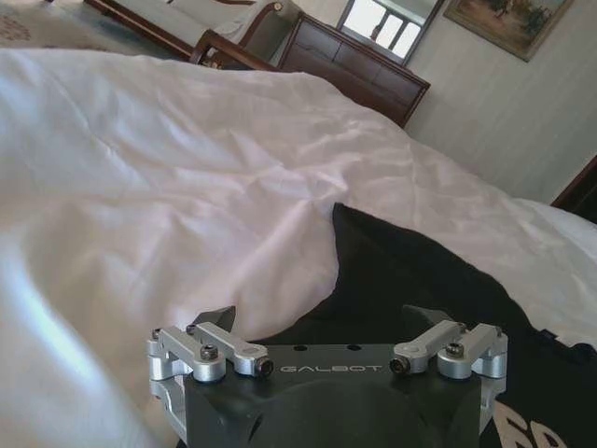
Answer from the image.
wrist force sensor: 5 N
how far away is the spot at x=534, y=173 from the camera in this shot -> About 3.25 m from the camera.
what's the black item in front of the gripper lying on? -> It's lying on a rumpled white sheet or bedcover.
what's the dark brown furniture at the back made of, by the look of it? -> Wood, by the look of it
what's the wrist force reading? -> 5 N
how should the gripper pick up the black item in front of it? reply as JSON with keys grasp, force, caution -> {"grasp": "pinch a raised fold or edge", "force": "gentle but firm", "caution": "don't catch the layer underneath"}
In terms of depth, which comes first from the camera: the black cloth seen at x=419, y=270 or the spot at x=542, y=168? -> That would be the black cloth seen at x=419, y=270.
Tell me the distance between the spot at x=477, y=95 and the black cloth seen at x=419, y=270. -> roughly 3.30 m
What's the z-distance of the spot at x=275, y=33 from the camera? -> That's 2.87 m.
